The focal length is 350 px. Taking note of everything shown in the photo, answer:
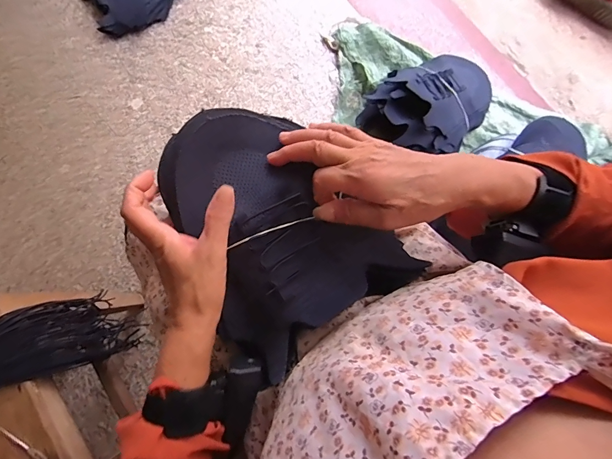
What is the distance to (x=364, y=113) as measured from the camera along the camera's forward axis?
857mm

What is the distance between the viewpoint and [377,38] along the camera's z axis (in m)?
0.905

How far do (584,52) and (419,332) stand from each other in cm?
116.9

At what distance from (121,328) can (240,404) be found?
0.393m

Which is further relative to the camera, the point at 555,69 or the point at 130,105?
the point at 555,69

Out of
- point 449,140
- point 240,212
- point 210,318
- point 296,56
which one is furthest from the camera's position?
point 296,56

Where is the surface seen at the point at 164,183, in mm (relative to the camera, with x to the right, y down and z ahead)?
(-145, -47, 347)

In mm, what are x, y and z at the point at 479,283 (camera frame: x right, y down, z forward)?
(125, 39, 269)

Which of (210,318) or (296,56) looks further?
(296,56)

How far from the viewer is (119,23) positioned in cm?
91.5

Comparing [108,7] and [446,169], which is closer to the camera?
[446,169]

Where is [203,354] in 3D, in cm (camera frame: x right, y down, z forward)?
(-8.6, 10.4, 28.6)

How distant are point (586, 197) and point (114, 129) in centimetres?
96.2

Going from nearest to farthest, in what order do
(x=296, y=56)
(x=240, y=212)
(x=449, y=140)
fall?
(x=240, y=212), (x=449, y=140), (x=296, y=56)

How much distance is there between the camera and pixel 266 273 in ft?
1.046

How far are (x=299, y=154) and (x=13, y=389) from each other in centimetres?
43.9

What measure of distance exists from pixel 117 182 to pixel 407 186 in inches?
31.90

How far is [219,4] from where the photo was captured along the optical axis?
960 millimetres

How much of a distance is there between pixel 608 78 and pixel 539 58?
0.204m

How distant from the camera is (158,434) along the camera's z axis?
257 mm

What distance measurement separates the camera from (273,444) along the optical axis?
0.261 metres

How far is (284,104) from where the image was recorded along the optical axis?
0.905 meters

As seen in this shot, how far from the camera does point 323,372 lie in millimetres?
266
